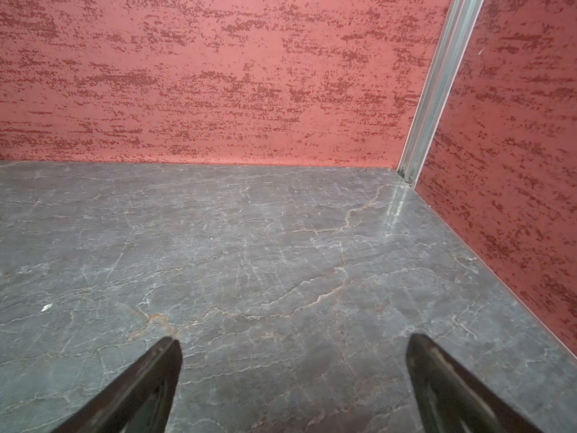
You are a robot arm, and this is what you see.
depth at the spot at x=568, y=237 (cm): 26
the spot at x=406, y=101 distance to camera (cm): 47
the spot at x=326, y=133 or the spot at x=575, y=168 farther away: spot at x=326, y=133
